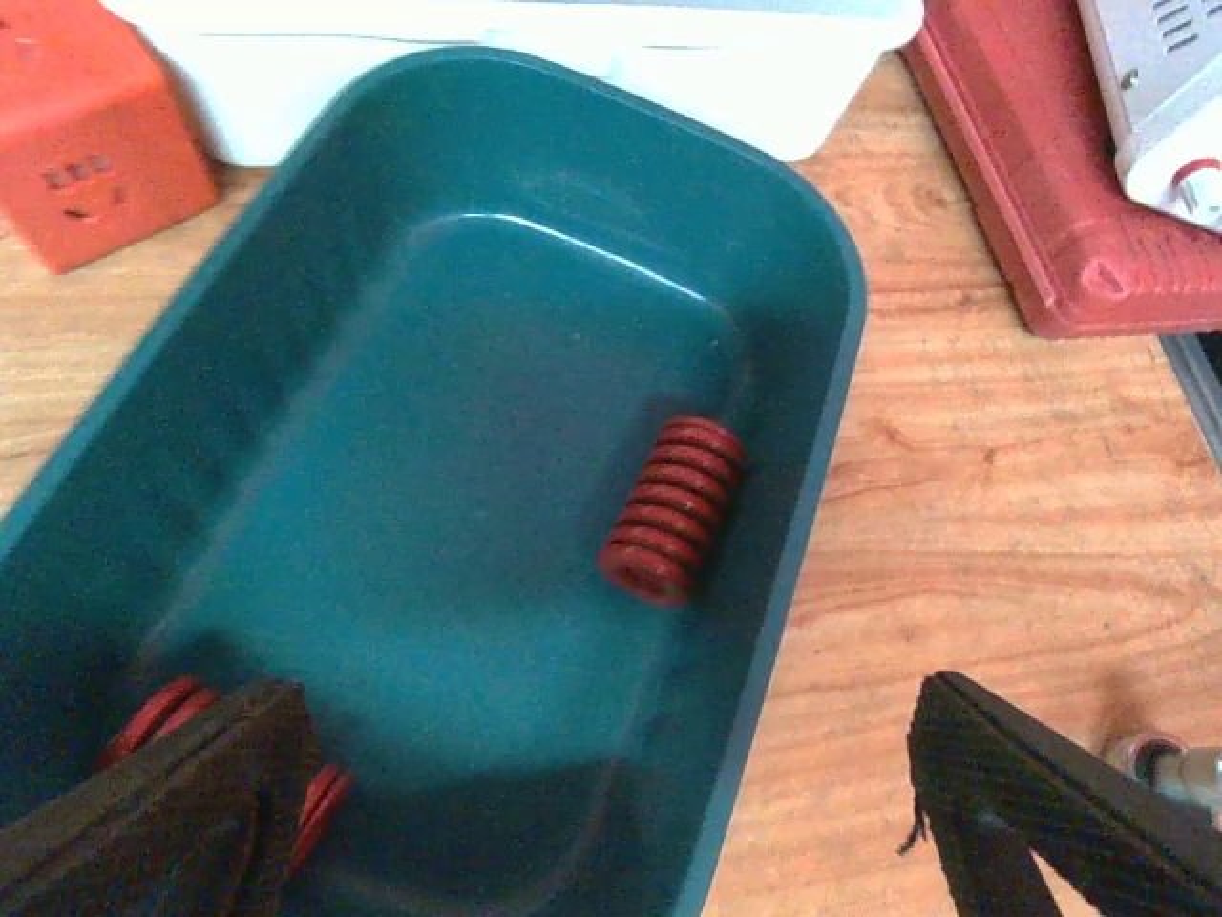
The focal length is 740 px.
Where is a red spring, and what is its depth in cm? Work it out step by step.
Location: (663, 535)
Edge pixels: (636, 593), (720, 426)
Apparent span = √((720 - 636)² + (593 - 426)²) = 187 px
Physical span ≈ 5.7 cm
Depth = focal length × physical span / apparent span = 740 × 5.7 / 187 = 22.6 cm
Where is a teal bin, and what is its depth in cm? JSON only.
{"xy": [350, 478], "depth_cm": 23.1}
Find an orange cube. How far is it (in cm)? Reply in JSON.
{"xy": [104, 163], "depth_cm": 22.2}
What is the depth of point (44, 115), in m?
0.201
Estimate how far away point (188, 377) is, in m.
0.185
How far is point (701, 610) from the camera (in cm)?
22.0
